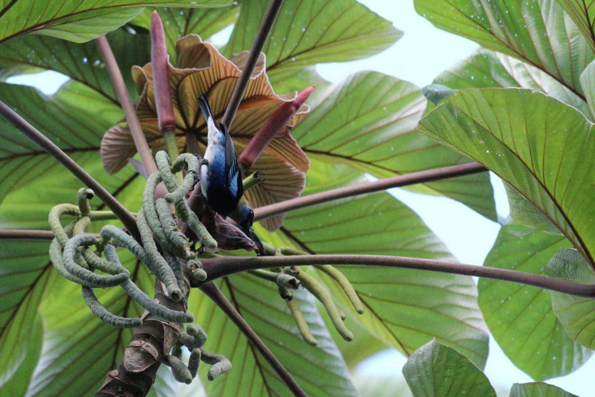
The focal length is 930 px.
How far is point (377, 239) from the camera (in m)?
1.075
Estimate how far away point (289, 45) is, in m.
1.034
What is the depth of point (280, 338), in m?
1.009
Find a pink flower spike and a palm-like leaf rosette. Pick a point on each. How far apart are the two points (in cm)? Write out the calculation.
Pink flower spike: at (161, 74), depth ≈ 86.8 cm
Palm-like leaf rosette: at (192, 124), depth ≈ 93.8 cm
Gap across the image ≈ 4.6 cm
Depth gap = 93.8 - 86.8 = 7.0 cm
Distance = sqrt(gap across the image^2 + depth gap^2) = sqrt(4.6^2 + 7.0^2) = 8.4 cm
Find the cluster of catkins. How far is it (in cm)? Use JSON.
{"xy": [149, 253], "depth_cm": 68.6}
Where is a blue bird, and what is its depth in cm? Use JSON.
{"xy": [222, 171], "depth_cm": 75.5}
